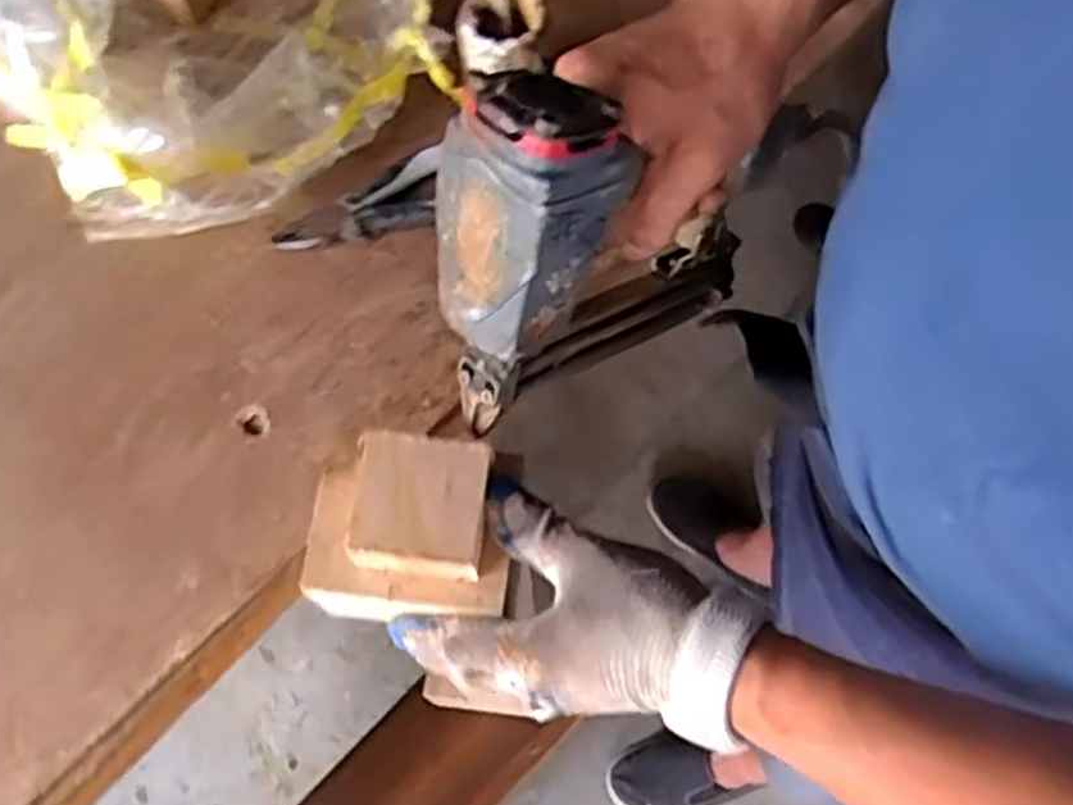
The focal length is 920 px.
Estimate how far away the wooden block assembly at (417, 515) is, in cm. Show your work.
Edges: (302, 560), (509, 560)
Actual size: about 10.2 cm
Size in pixels = 509 - 302 = 207 px
Distance from the camera = focal length * actual size / size in pixels = 920 * 10.2 / 207 = 45.3 cm
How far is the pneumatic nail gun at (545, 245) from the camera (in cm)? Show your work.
Edges: (459, 399), (735, 242)
Actual size: about 15.6 cm
Size in pixels = sqrt((735 - 459)^2 + (399 - 242)^2) = 318 px
Distance from the camera = focal length * actual size / size in pixels = 920 * 15.6 / 318 = 45.1 cm
